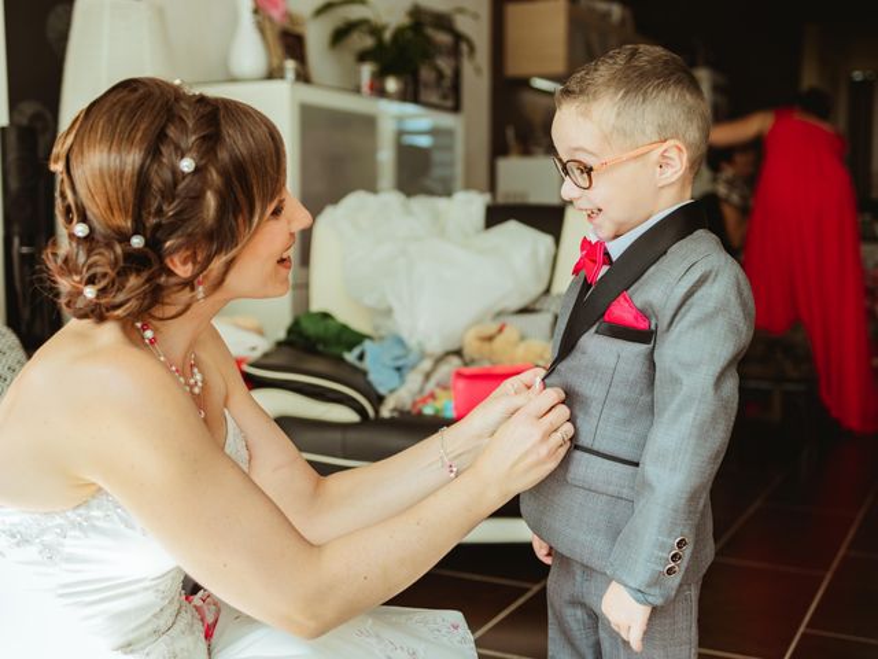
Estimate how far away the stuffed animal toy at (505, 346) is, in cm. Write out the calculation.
Edge pixels: (462, 343), (550, 344)
Actual size ≈ 26.1 cm
Apparent size = √((550 - 462)² + (344 - 343)²) = 88 px
Focal length ≈ 1040 px
Distance from the camera = focal length × actual size / apparent size = 1040 × 26.1 / 88 = 308.5 cm
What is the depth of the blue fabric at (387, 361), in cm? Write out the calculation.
Edge pixels: (362, 341), (403, 382)
Actual size ≈ 17.1 cm
Apparent size = √((403 - 362)² + (382 - 341)²) = 58 px
Distance from the camera = focal length × actual size / apparent size = 1040 × 17.1 / 58 = 306.6 cm
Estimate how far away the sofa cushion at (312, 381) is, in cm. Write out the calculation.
Edge pixels: (246, 364), (381, 403)
Actual size ≈ 38.5 cm
Apparent size = √((381 - 246)² + (403 - 364)²) = 141 px
Distance from the camera = focal length × actual size / apparent size = 1040 × 38.5 / 141 = 284.0 cm
